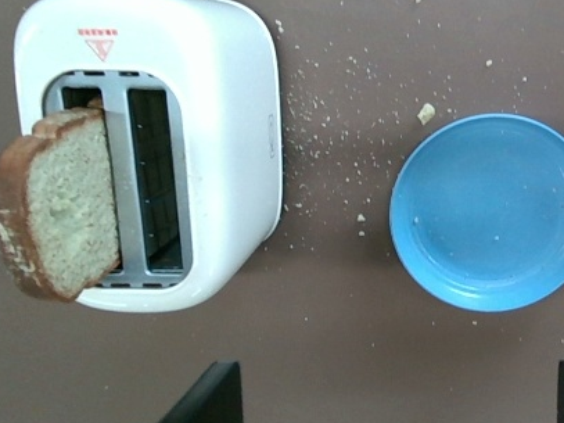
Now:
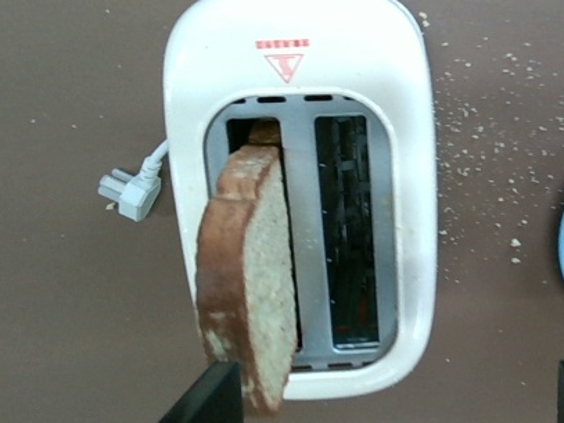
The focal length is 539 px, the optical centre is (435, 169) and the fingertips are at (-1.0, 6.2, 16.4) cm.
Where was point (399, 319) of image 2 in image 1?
[193, 249]
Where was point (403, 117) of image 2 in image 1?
[191, 91]
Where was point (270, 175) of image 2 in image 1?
[86, 127]
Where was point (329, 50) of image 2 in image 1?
[134, 38]
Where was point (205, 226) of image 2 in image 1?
[5, 151]
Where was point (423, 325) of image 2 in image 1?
[215, 255]
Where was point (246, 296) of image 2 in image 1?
[30, 201]
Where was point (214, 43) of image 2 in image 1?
[48, 29]
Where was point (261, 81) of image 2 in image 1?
[83, 59]
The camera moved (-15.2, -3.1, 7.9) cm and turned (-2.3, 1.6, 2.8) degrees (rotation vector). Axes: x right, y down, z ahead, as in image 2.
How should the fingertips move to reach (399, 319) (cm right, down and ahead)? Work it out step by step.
Same point in image 1: (193, 249)
Lens distortion: small
Without the rotation = (193, 249) rotated by (2.3, -1.6, -2.8) degrees = (180, 240)
Parallax in x = 180 − 399 = -219 px
Pixels from centre = 180 − 435 = -255 px
Depth = (focal length × move right − pixels from centre × move ahead) / parallax = (539 × (-15.2) − (-255) × 7.9) / (-219) = (-8192.8 − (-2014.5)) / (-219) = -6178.3 / (-219) = 28.2 cm
Right of the camera = (x − centre x) × depth / focal length = (399 − 435) × 28.2 / 539 = -1.9 cm
Down from the camera = (y − centre y) × depth / focal length = (319 − 169) × 28.2 / 539 = 7.8 cm
From the fingertips = (right, down, depth) − fingertips = (-1.9, 7.8, 28.2) − (-1.0, 6.2, 16.4) = (-0.9, 1.6, 11.8) cm
Between the fingers? no
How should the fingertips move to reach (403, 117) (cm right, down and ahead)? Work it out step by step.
Same point in image 1: (191, 91)
Lens distortion: small
Without the rotation = (191, 91) rotated by (2.3, -1.6, -2.8) degrees = (167, 80)
Parallax in x = 167 − 403 = -236 px
Pixels from centre = 167 − 435 = -268 px
Depth = (focal length × move right − pixels from centre × move ahead) / parallax = (539 × (-15.2) − (-268) × 7.9) / (-236) = (-8192.8 − (-2117.2)) / (-236) = -6075.6 / (-236) = 25.7 cm
Right of the camera = (x − centre x) × depth / focal length = (403 − 435) × 25.7 / 539 = -1.5 cm
Down from the camera = (y − centre y) × depth / focal length = (117 − 169) × 25.7 / 539 = -2.5 cm
From the fingertips = (right, down, depth) − fingertips = (-1.5, -2.5, 25.7) − (-1.0, 6.2, 16.4) = (-0.5, -8.7, 9.3) cm
Between the fingers? no
